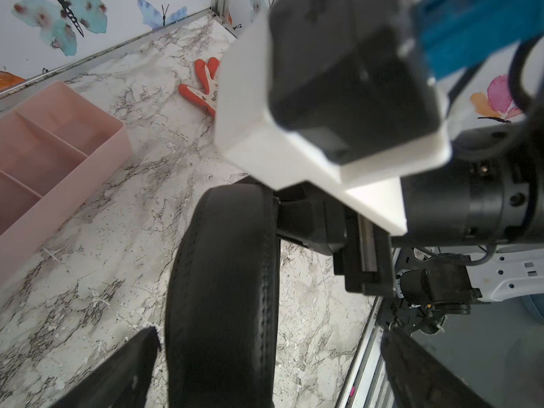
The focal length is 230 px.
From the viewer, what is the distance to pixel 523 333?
557mm

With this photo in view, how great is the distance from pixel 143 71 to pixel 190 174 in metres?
0.25

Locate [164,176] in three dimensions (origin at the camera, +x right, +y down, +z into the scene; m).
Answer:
(-0.197, -0.047, 0.413)

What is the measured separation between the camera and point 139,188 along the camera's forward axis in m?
0.39

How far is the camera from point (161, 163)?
0.42m

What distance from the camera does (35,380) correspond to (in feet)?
0.87

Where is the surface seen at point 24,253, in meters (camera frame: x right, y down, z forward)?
(-0.330, 0.062, 0.295)

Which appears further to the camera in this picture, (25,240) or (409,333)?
(409,333)

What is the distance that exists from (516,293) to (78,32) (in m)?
0.81

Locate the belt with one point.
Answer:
(223, 282)

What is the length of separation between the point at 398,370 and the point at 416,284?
0.40m

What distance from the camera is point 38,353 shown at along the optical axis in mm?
275

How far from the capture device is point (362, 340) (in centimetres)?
42.4

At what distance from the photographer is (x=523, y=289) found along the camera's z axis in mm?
303

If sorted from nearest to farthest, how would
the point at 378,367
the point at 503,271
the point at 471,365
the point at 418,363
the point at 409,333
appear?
the point at 418,363
the point at 503,271
the point at 378,367
the point at 409,333
the point at 471,365

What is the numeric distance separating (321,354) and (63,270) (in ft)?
1.37

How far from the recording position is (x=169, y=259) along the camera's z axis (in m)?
0.36

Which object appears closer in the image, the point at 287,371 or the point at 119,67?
the point at 287,371
